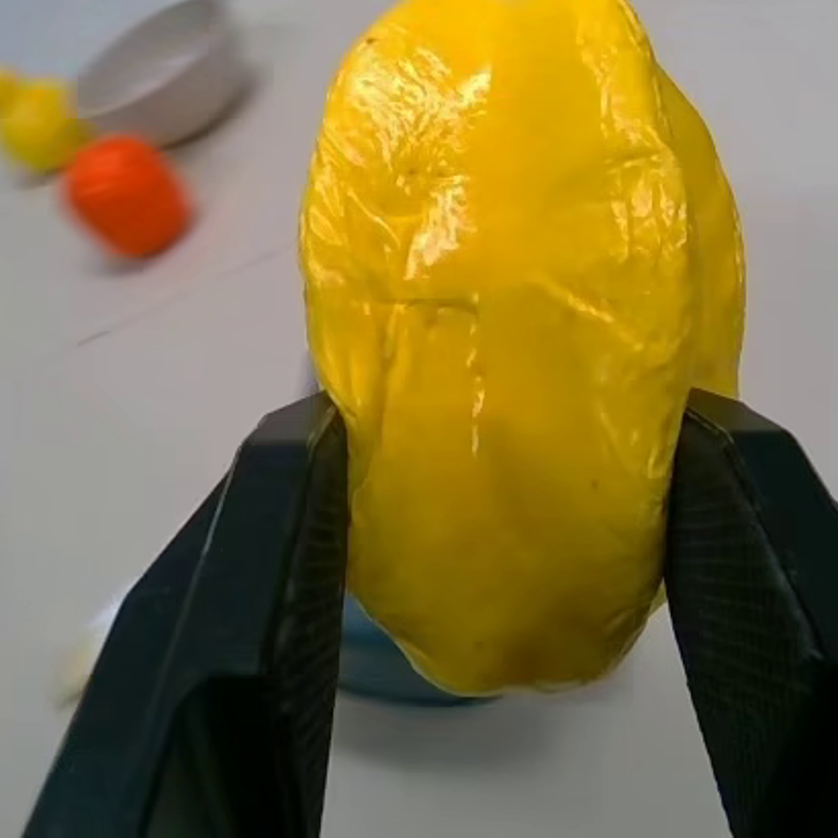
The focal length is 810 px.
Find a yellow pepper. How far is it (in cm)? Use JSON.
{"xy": [522, 307], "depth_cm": 8.2}
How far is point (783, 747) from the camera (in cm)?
6.2
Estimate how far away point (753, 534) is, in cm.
6.5
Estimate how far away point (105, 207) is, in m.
0.437
